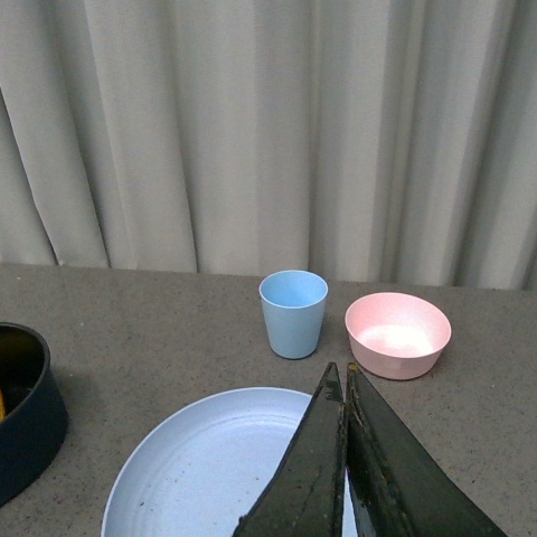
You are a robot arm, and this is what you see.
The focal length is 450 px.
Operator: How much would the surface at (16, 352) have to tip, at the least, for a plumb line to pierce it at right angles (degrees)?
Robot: about 88°
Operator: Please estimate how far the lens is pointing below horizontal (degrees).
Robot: about 30°
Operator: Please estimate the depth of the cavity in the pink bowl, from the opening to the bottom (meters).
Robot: about 0.044 metres
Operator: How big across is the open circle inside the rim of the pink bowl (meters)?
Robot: about 0.115 metres
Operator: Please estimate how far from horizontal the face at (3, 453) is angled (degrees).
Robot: about 83°
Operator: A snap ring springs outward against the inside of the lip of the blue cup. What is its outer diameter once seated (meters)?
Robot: about 0.072 metres
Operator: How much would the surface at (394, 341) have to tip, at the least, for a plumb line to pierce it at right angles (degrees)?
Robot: about 5°
